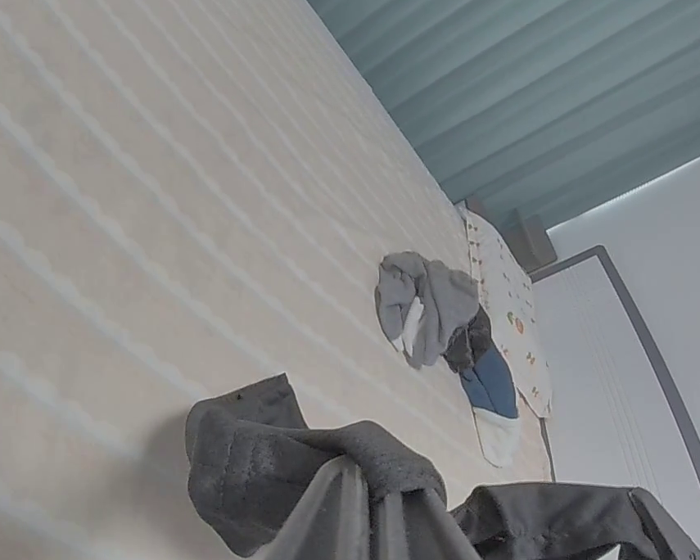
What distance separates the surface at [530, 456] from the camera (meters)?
1.11
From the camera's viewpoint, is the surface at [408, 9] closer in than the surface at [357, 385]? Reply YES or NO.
NO
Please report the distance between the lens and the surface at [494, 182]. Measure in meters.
1.86
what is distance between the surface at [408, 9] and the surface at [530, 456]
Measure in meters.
1.60
